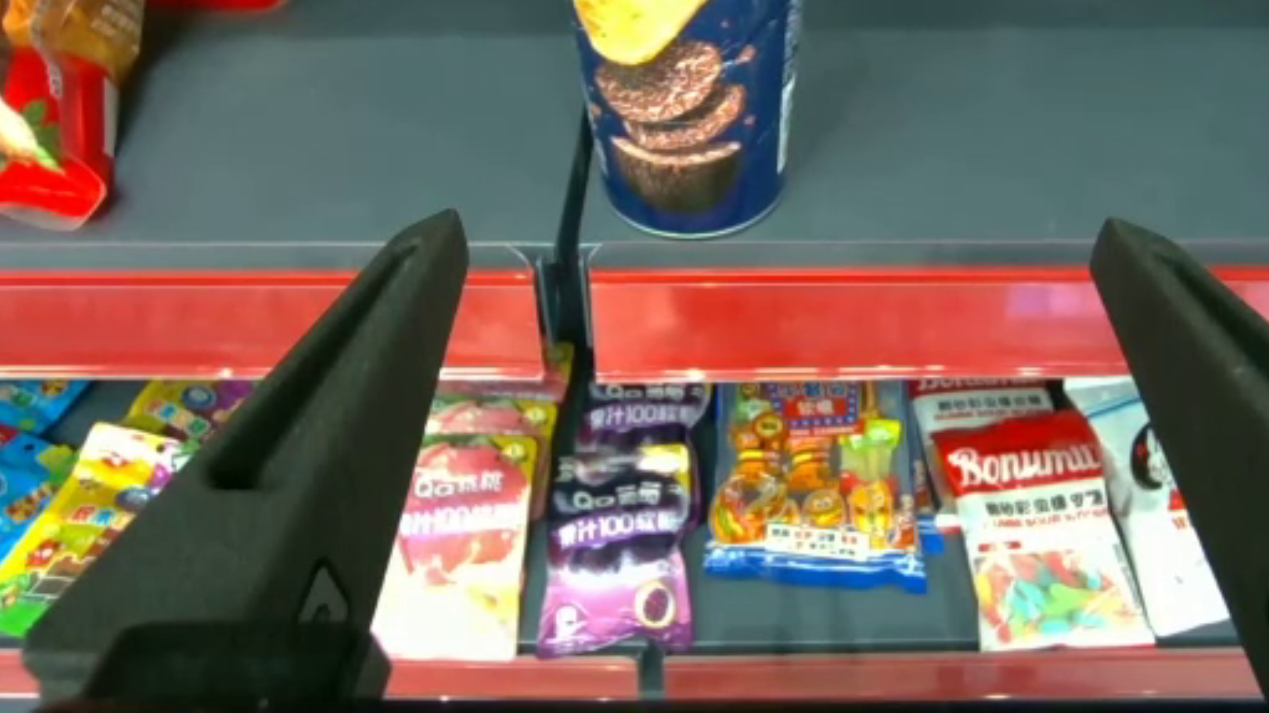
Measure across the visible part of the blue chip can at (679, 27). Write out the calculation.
True size: about 6.4 cm
Endpoints: (577, 27), (798, 27)
Apparent size = 798 - 577 = 221 px
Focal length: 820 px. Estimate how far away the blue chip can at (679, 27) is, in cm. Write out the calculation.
Depth = focal length * true size / apparent size = 820 * 6.4 / 221 = 23.7 cm
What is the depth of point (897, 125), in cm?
32.1
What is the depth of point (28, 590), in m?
0.71
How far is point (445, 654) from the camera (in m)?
0.59
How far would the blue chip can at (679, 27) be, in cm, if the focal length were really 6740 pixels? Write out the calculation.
Depth = focal length * true size / apparent size = 6740 * 6.4 / 221 = 195.2 cm
